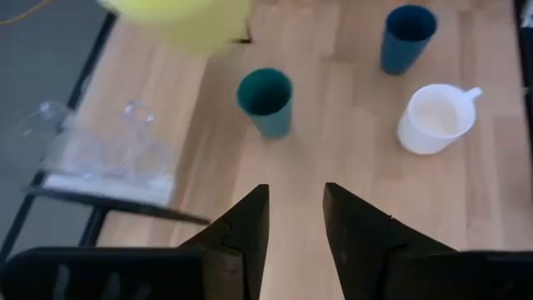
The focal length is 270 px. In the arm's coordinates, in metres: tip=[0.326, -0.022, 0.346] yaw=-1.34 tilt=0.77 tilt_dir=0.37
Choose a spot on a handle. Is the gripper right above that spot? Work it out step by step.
Handle: at (475, 92)
Going straight down, the gripper lands at: (306, 253)
Gap right in the image ≈ 0.260 m
Gap up in the image ≈ 0.213 m
Image right, in the arm's axes = (cos(yaw), sin(yaw)) = (cos(-1.34), sin(-1.34)) = (0.229, -0.973)
Image up, in the arm's axes = (-sin(yaw), cos(yaw)) = (0.973, 0.229)
Move = gap right * image right + gap up * image up = 0.260 * (0.229, -0.973) + 0.213 * (0.973, 0.229) = (0.267, -0.204) m
Target = tip + move = (0.326, -0.022) + (0.267, -0.204) = (0.593, -0.226) m
Length of the move = sqrt(0.267^2 + (-0.204)^2) = 0.336 m
Lined up (within 0.02 m)? 0.336 >= 0.02, so no
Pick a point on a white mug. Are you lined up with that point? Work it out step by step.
White mug: at (437, 119)
Going straight down, the gripper lands at: (306, 253)
Gap right in the image ≈ 0.229 m
Gap up in the image ≈ 0.203 m
Image right, in the arm's axes = (cos(yaw), sin(yaw)) = (cos(-1.34), sin(-1.34)) = (0.229, -0.973)
Image up, in the arm's axes = (-sin(yaw), cos(yaw)) = (0.973, 0.229)
Move = gap right * image right + gap up * image up = 0.229 * (0.229, -0.973) + 0.203 * (0.973, 0.229) = (0.250, -0.176) m
Target = tip + move = (0.326, -0.022) + (0.250, -0.176) = (0.576, -0.198) m
Length of the move = sqrt(0.250^2 + (-0.176)^2) = 0.306 m
Lined up (within 0.02 m)? 0.306 >= 0.02, so no
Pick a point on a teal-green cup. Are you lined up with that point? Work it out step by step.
Teal-green cup: at (265, 87)
Going straight down, the gripper lands at: (306, 253)
Gap right in the image ≈ -0.053 m
Gap up in the image ≈ 0.254 m
Image right, in the arm's axes = (cos(yaw), sin(yaw)) = (cos(-1.34), sin(-1.34)) = (0.229, -0.973)
Image up, in the arm's axes = (-sin(yaw), cos(yaw)) = (0.973, 0.229)
Move = gap right * image right + gap up * image up = -0.053 * (0.229, -0.973) + 0.254 * (0.973, 0.229) = (0.235, 0.110) m
Target = tip + move = (0.326, -0.022) + (0.235, 0.110) = (0.561, 0.088) m
Length of the move = sqrt(0.235^2 + 0.110^2) = 0.259 m
Lined up (within 0.02 m)? 0.259 >= 0.02, so no
